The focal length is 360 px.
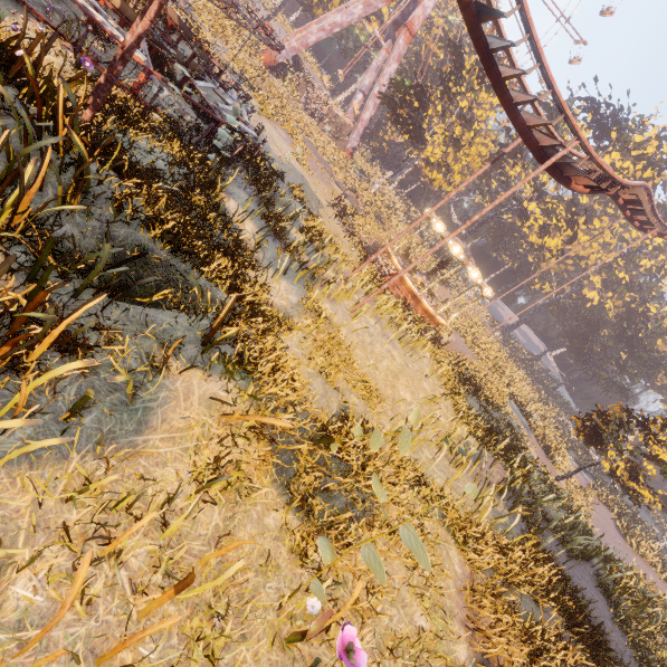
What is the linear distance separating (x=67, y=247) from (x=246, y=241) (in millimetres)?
7005

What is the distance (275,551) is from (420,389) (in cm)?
1157

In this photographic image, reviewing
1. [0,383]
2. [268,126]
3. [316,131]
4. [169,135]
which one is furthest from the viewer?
[316,131]

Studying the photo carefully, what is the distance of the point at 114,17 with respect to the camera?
13.2 metres

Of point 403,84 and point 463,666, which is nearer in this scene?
point 463,666

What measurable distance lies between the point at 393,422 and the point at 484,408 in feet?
37.9

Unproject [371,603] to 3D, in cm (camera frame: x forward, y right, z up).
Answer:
(506, 53, -378)

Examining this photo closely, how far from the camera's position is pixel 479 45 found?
1016 cm

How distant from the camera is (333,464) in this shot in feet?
19.9

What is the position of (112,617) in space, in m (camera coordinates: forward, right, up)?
(3.01, -1.84, -2.36)

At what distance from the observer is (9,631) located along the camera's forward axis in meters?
2.54

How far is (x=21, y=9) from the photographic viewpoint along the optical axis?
9.69 meters

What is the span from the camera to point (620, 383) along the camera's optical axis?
1983 inches

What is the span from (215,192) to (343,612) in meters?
10.9

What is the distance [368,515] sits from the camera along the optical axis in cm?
615

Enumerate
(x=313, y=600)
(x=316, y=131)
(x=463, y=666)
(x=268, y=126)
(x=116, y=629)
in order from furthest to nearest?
(x=316, y=131)
(x=268, y=126)
(x=463, y=666)
(x=313, y=600)
(x=116, y=629)

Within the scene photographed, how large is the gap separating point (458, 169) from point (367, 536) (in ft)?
140

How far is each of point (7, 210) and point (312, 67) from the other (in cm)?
9416

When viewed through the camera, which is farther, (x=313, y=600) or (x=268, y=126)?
(x=268, y=126)

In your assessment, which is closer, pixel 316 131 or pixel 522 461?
pixel 522 461

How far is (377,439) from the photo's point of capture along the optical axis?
5.18 metres

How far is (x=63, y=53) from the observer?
884cm

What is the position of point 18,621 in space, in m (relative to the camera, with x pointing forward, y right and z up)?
(2.60, -2.26, -2.07)
